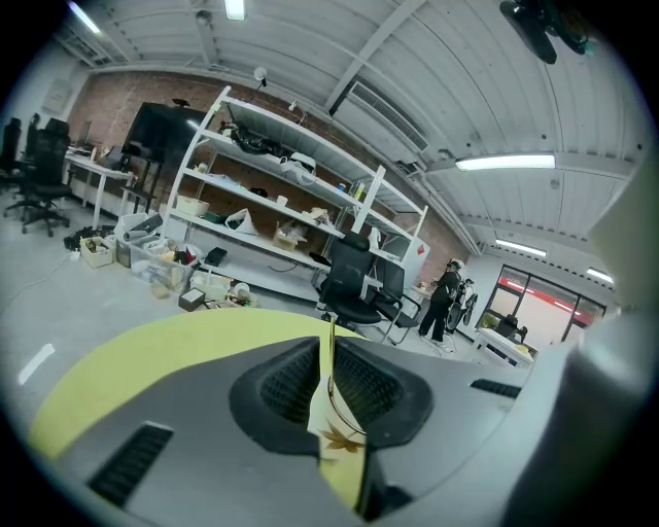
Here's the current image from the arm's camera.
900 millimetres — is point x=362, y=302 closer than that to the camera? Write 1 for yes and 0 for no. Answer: 0
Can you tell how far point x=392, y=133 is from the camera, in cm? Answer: about 192.4 centimetres
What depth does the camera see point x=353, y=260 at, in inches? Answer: about 74.3 inches
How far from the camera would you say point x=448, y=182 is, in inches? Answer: about 109.7 inches
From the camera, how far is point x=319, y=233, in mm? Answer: about 2597 millimetres
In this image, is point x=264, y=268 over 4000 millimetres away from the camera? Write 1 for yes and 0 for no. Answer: 0
